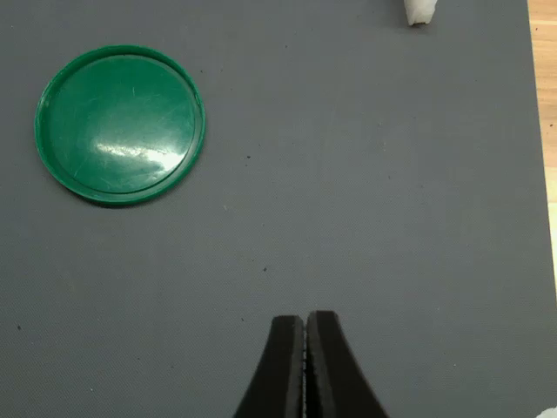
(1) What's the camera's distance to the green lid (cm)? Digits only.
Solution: 27.9
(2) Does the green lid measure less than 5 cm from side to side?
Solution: no
